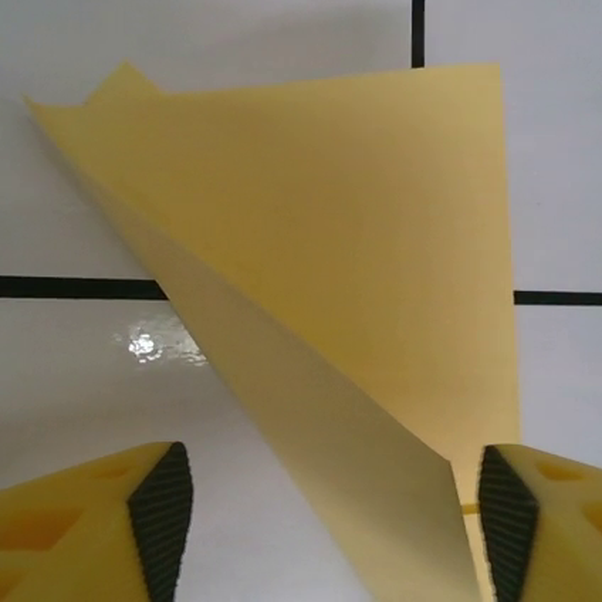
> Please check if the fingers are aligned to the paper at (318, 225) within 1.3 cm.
no
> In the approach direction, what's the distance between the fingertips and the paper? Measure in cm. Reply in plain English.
Still 5 cm.
